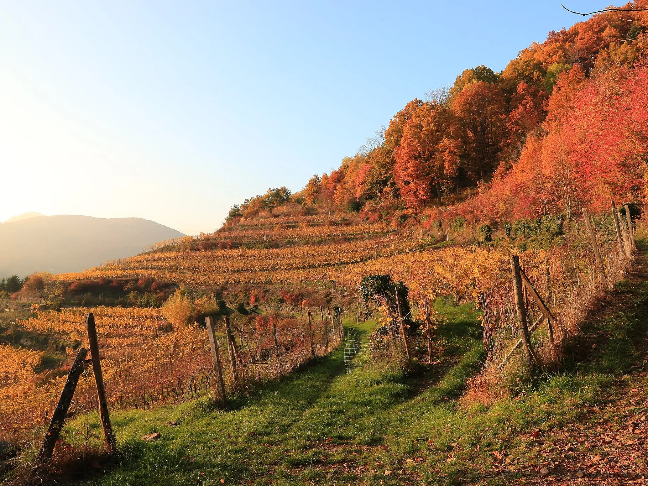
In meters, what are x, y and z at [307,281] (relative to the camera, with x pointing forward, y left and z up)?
(30.25, 1.48, -3.42)

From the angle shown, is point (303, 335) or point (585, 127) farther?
point (585, 127)

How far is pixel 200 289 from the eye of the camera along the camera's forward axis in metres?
34.0

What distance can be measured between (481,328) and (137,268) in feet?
142

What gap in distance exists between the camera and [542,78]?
43.2 meters

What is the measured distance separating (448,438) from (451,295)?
9.57 metres

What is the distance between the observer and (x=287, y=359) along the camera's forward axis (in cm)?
1010

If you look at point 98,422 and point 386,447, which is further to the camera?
point 98,422

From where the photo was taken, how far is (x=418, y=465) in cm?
442

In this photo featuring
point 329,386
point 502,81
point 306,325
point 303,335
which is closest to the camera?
point 329,386

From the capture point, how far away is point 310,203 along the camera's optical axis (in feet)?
209

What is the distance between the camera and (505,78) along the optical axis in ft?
145

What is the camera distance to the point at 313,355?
1114 cm

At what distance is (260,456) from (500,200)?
28.9 m

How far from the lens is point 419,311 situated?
1064cm

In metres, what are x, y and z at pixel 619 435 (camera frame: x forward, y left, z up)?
(4.03, -3.58, -2.33)

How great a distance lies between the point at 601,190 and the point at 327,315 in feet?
56.0

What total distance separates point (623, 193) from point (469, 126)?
86.7 feet

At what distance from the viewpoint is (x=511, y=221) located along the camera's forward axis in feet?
88.8

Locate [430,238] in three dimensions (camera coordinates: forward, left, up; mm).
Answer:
(33047, -10505, 399)

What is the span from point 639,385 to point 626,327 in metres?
2.00

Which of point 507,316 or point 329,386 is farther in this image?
point 329,386

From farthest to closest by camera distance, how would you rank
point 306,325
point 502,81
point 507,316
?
point 502,81
point 306,325
point 507,316
